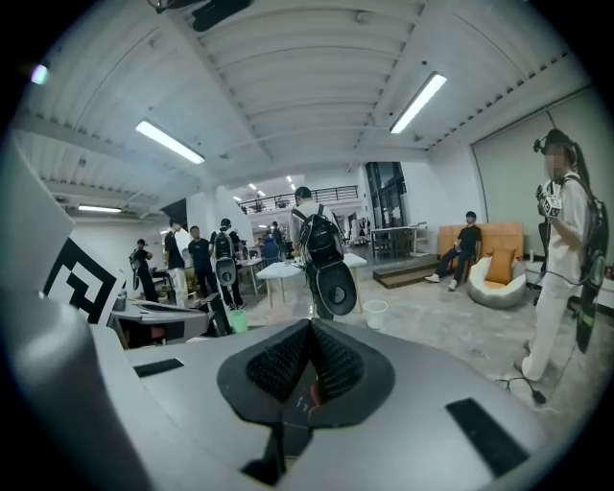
Query: So is the spot at (x=441, y=277) further from the camera than 5.2 m, would you say?
Result: No
Query: So is the spot at (x=257, y=171) further from the camera than 5 m, would you say?
Result: No
Query: So is the spot at (x=419, y=319) further from the camera than 1 m, would you say?
Result: Yes
